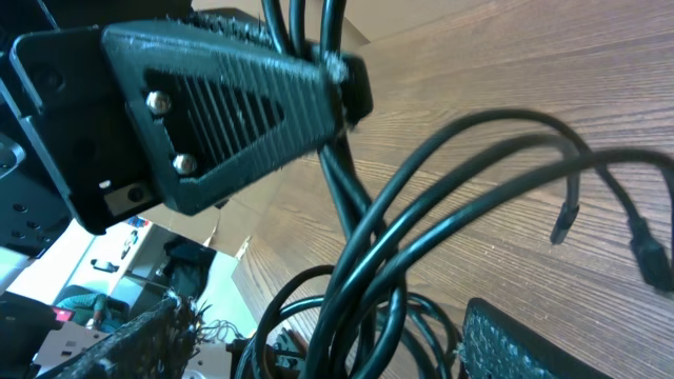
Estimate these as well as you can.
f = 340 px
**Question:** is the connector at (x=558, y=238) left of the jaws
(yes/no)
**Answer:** No.

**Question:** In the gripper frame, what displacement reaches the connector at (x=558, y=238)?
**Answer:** Right: 236 mm / down: 126 mm / forward: 234 mm.

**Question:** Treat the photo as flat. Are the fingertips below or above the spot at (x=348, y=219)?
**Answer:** Below.

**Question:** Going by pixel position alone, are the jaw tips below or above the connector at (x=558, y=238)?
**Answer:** Below.

